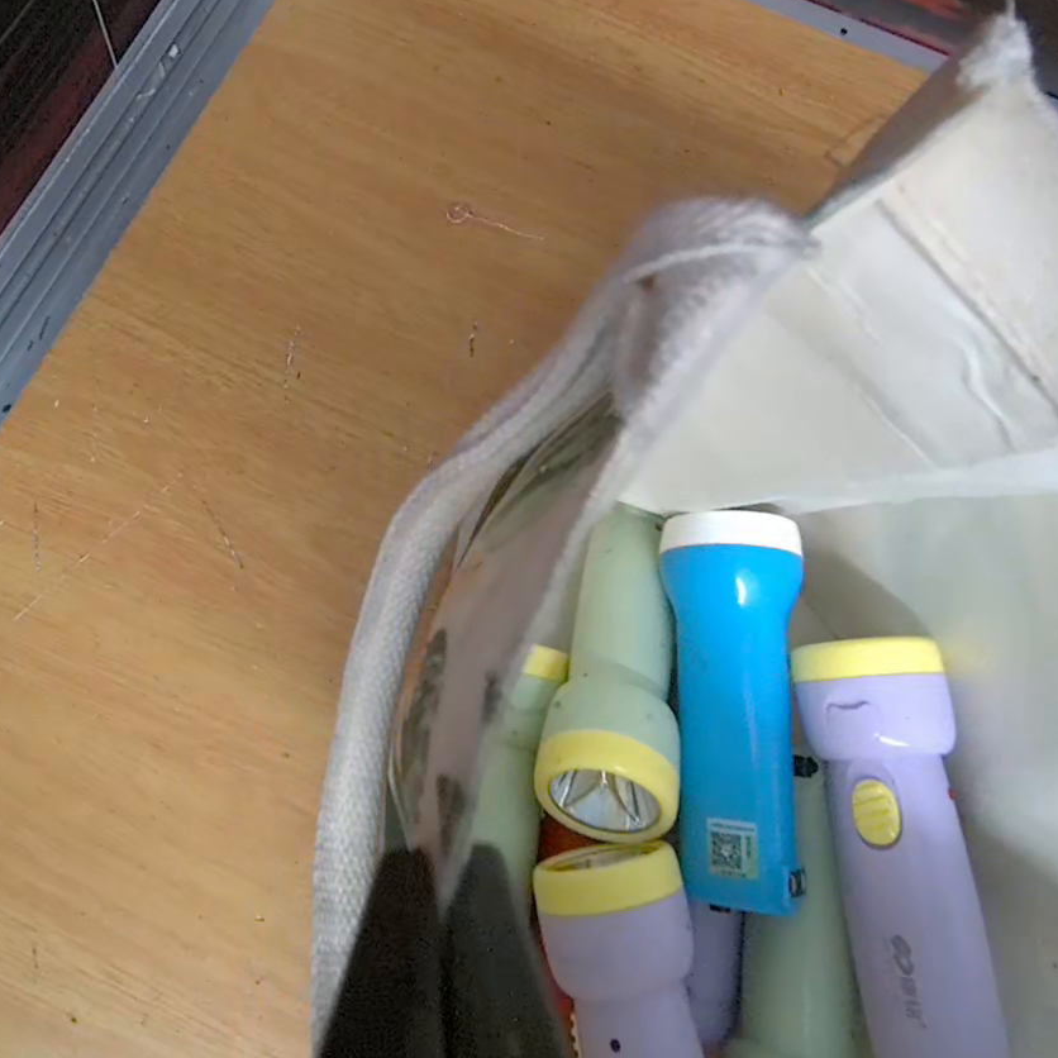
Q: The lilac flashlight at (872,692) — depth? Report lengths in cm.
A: 23.4 centimeters
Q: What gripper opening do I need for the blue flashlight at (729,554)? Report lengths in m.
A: 0.031 meters
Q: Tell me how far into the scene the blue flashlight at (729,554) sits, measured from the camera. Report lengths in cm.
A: 23.3 centimeters
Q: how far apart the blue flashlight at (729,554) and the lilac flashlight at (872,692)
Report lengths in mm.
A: 53 millimeters
